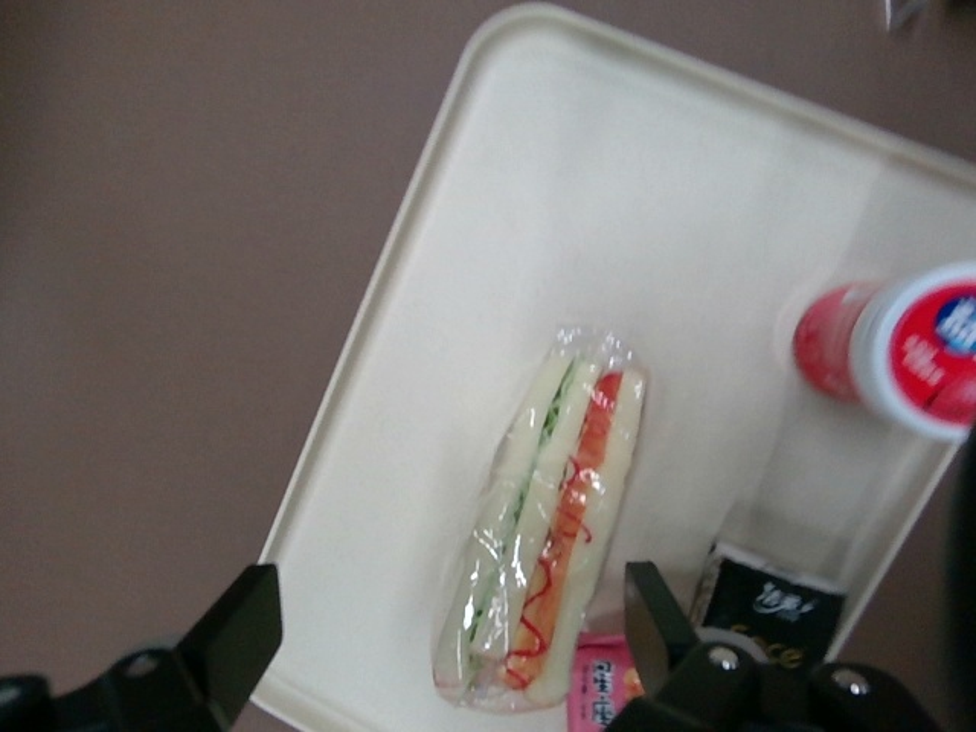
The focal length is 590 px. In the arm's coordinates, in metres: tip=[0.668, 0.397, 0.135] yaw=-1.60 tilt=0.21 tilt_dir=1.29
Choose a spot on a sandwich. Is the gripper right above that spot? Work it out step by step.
Sandwich: pixel (542, 526)
Going straight down, the gripper lands at: (514, 481)
Offset right in the image ≈ 0.012 m
Offset up in the image ≈ -0.014 m
Image right, in the arm's axes = (cos(yaw), sin(yaw)) = (cos(-1.60), sin(-1.60)) = (-0.029, -1.000)
Image up, in the arm's axes = (-sin(yaw), cos(yaw)) = (1.000, -0.029)
Move = offset right × image right + offset up × image up = 0.012 × (-0.029, -1.000) + (-0.014) × (1.000, -0.029) = (-0.014, -0.012) m
New position = tip + move = (0.668, 0.397) + (-0.014, -0.012) = (0.654, 0.385) m
Distance to move = √((-0.014)² + (-0.012)²) = 0.018 m
Lined up (within 0.02 m)? 0.018 < 0.02, so yes
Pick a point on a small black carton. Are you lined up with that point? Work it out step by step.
Small black carton: pixel (770, 607)
Going straight down, the gripper lands at: (514, 481)
Offset right in the image ≈ 0.105 m
Offset up in the image ≈ -0.058 m
Image right, in the arm's axes = (cos(yaw), sin(yaw)) = (cos(-1.60), sin(-1.60)) = (-0.029, -1.000)
Image up, in the arm's axes = (-sin(yaw), cos(yaw)) = (1.000, -0.029)
Move = offset right × image right + offset up × image up = 0.105 × (-0.029, -1.000) + (-0.058) × (1.000, -0.029) = (-0.061, -0.103) m
New position = tip + move = (0.668, 0.397) + (-0.061, -0.103) = (0.607, 0.294) m
Distance to move = √((-0.061)² + (-0.103)²) = 0.120 m
Lined up (within 0.02 m)? 0.120 ≥ 0.02, so no
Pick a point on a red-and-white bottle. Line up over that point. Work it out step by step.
Red-and-white bottle: pixel (898, 343)
Going straight down, the gripper lands at: (514, 481)
Offset right in the image ≈ 0.127 m
Offset up in the image ≈ 0.056 m
Image right, in the arm's axes = (cos(yaw), sin(yaw)) = (cos(-1.60), sin(-1.60)) = (-0.029, -1.000)
Image up, in the arm's axes = (-sin(yaw), cos(yaw)) = (1.000, -0.029)
Move = offset right × image right + offset up × image up = 0.127 × (-0.029, -1.000) + 0.056 × (1.000, -0.029) = (0.052, -0.129) m
New position = tip + move = (0.668, 0.397) + (0.052, -0.129) = (0.720, 0.268) m
Distance to move = √(0.052² + (-0.129)²) = 0.139 m
Already lined up (within 0.02 m)? 0.139 ≥ 0.02, so no
